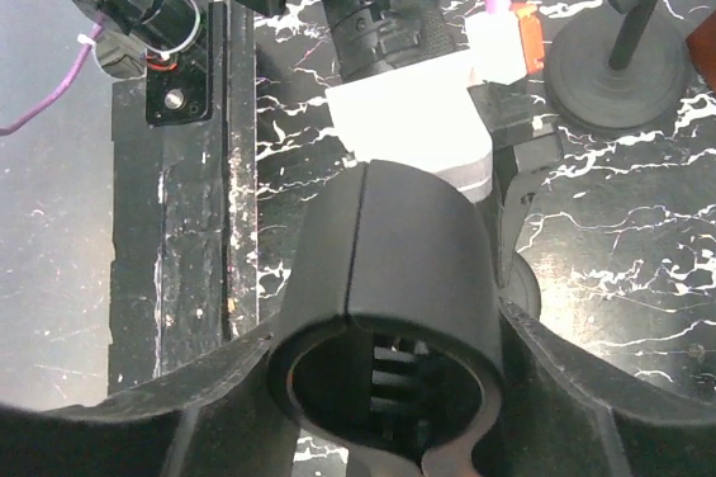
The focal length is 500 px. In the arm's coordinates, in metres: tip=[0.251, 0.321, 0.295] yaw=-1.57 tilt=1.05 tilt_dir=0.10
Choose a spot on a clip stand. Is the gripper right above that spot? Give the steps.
Clip stand: at (610, 85)
Going straight down, the gripper lands at: (401, 308)
Error right in the image ~ 0.127 m
Error up in the image ~ 0.191 m
Image right, in the arm's axes = (cos(yaw), sin(yaw)) = (cos(-1.57), sin(-1.57)) = (0.001, -1.000)
Image up, in the arm's axes = (-sin(yaw), cos(yaw)) = (1.000, 0.001)
Move = error right * image right + error up * image up = 0.127 * (0.001, -1.000) + 0.191 * (1.000, 0.001) = (0.191, -0.127) m
New position = tip + move = (0.251, 0.321) + (0.191, -0.127) = (0.442, 0.194) m
Distance to move = sqrt(0.191**2 + (-0.127)**2) = 0.229 m
Lined up (within 0.02 m)? 0.229 >= 0.02, so no
